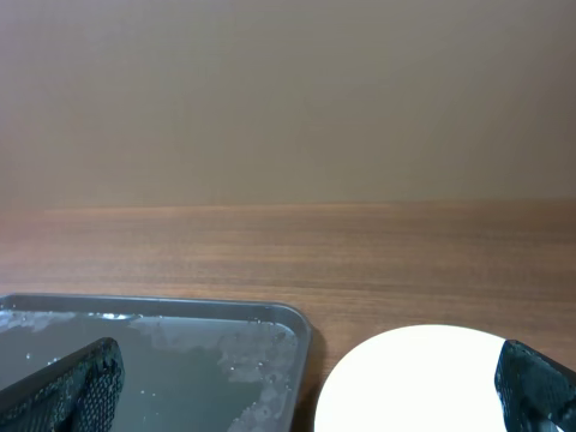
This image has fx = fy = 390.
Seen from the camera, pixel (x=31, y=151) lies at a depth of twenty-eight inches.
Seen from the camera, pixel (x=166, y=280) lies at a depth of nineteen inches.
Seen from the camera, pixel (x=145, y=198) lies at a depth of twenty-eight inches.
